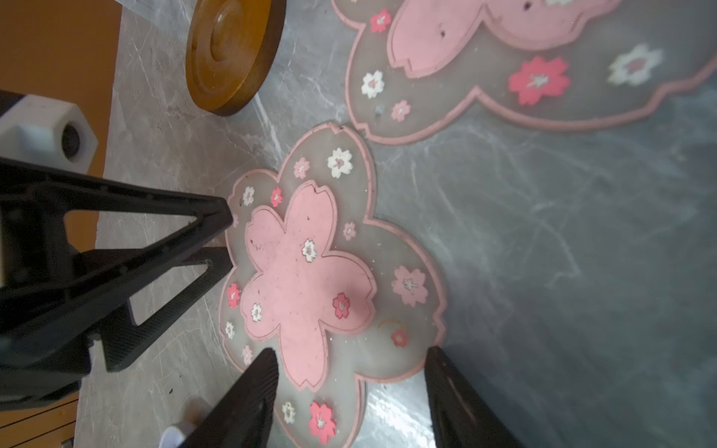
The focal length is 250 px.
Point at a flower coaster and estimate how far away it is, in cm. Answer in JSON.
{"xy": [334, 293], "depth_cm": 12.3}
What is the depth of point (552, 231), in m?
0.08
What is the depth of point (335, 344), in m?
0.12
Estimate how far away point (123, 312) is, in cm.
14.2
